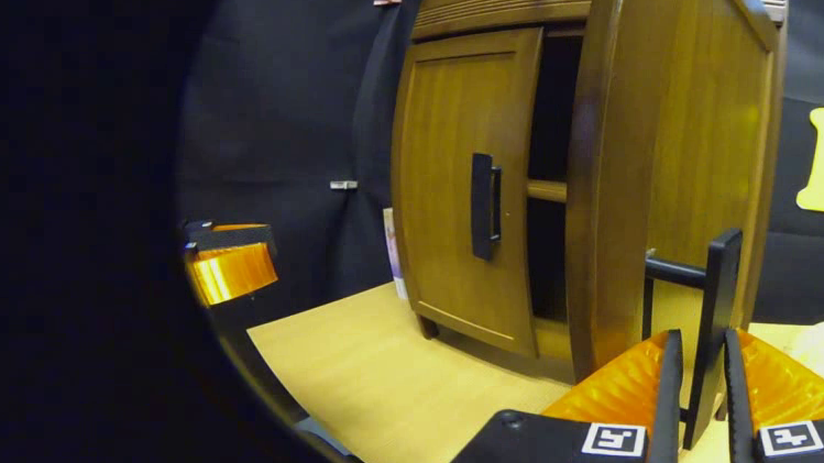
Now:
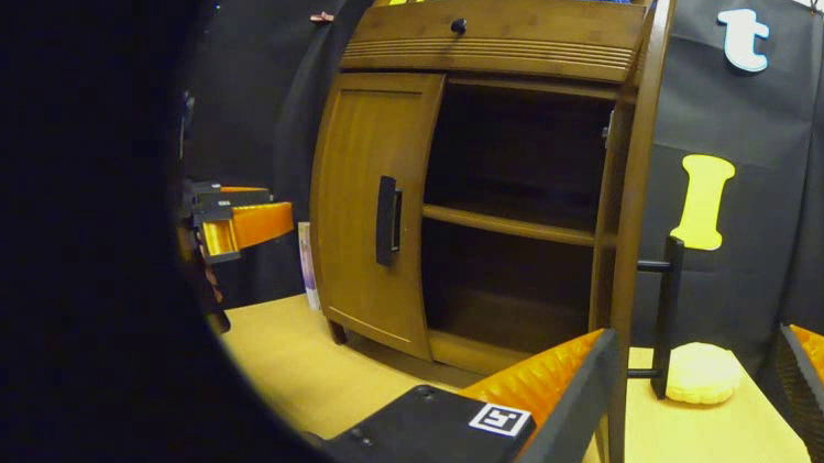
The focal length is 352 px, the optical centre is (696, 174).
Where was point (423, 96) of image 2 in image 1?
[517, 55]
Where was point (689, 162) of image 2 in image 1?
[817, 116]
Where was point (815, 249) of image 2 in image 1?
out of view
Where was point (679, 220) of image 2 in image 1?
[807, 180]
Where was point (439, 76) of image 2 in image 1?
[535, 30]
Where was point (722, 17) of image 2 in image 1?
out of view
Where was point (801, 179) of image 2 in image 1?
out of view
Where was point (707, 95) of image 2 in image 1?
out of view
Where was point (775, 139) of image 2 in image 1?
out of view
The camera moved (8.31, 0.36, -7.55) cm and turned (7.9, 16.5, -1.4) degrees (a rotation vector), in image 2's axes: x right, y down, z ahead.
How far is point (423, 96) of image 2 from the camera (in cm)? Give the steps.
Match in image 1: (517, 55)
Lens distortion: too large to triangulate
Estimated depth: about 38.6 cm
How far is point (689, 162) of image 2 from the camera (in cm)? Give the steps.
Match in image 1: (817, 116)
Lens distortion: too large to triangulate
Estimated depth: about 107.1 cm
